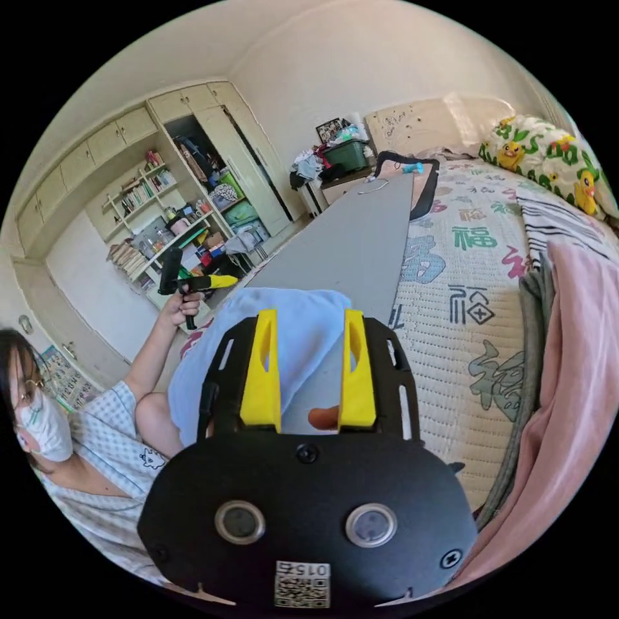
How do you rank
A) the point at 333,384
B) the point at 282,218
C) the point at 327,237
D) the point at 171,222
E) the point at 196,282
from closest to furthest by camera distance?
the point at 333,384 < the point at 196,282 < the point at 327,237 < the point at 171,222 < the point at 282,218

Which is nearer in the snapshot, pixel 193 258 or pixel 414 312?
pixel 414 312

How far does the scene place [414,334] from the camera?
22.5 cm

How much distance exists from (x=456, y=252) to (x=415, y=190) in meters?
0.570

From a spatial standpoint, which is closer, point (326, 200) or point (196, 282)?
point (196, 282)

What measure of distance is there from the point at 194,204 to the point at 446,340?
9.288 ft

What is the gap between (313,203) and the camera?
2030 millimetres

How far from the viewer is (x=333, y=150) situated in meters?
1.494

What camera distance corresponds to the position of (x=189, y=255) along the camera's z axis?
80.30 inches

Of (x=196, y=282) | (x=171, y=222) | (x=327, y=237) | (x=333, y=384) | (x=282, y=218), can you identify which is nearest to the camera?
(x=333, y=384)

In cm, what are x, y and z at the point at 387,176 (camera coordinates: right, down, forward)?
(58.6, -98.6, 103.6)

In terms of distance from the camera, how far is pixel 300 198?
258.2 centimetres

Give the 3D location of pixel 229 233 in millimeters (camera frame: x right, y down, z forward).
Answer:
(-984, -1013, 2077)

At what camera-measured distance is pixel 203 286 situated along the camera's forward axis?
0.370 metres

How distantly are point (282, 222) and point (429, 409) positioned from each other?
2.846 meters

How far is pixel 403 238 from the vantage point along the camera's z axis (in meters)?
0.364

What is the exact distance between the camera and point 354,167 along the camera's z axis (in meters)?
1.557

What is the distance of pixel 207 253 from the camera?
2231 millimetres

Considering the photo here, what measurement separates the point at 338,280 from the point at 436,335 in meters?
0.214

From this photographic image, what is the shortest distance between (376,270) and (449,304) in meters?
0.149

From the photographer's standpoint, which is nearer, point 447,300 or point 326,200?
point 447,300

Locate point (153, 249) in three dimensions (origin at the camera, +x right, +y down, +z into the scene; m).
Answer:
(-1.706, -0.700, 1.533)

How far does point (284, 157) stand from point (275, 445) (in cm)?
319.5
